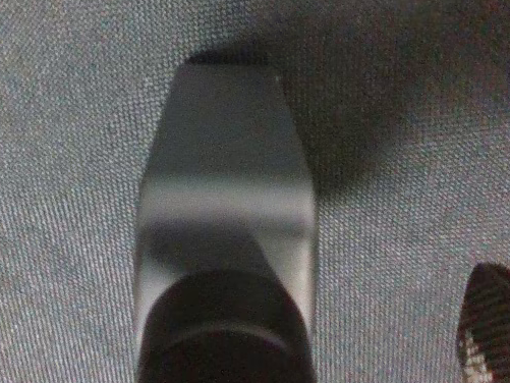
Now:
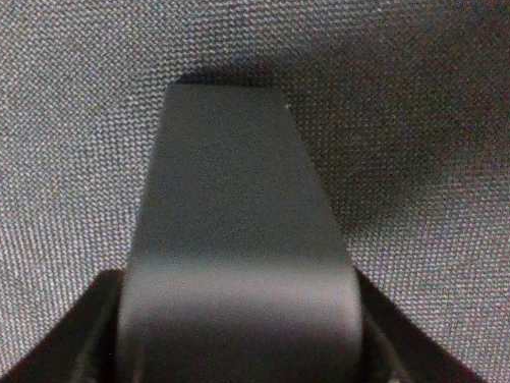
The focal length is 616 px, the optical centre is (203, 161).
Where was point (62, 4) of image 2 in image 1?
[85, 1]
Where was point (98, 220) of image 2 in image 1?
[122, 190]
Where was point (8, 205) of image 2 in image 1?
[45, 179]
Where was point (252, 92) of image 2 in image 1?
[249, 68]
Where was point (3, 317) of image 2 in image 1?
[42, 281]
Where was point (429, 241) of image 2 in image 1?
[411, 196]
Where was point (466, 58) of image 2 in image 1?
[433, 31]
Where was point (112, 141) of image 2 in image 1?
[132, 118]
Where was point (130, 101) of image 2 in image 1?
[146, 82]
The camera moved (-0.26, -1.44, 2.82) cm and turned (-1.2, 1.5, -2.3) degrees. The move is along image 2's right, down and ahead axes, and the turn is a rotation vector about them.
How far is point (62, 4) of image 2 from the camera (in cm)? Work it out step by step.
Match in image 1: (85, 1)
Lens distortion: small
Without the rotation = (85, 1) rotated by (1.2, -1.5, 2.3) degrees = (74, -19)
Disparity in y = -19 - 4 = -23 px
Pixels from centre = -19 - 161 = -180 px
Depth = (focal length * move down - pixels from centre * move ahead) / disparity = (616 * (-1.44) - (-180) * 2.82) / (-23) = (-887.04 - (-507.6)) / (-23) = -379.44 / (-23) = 16.5 cm
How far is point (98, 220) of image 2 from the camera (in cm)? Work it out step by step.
Match in image 1: (122, 190)
Lens distortion: small
Without the rotation = (122, 190) rotated by (1.2, -1.5, 2.3) degrees = (105, 174)
Disparity in y = 174 - 220 = -46 px
Pixels from centre = 174 - 161 = 13 px
Depth = (focal length * move down - pixels from centre * move ahead) / disparity = (616 * (-1.44) - 13 * 2.82) / (-46) = (-887.04 - 36.66) / (-46) = -923.7 / (-46) = 20.1 cm
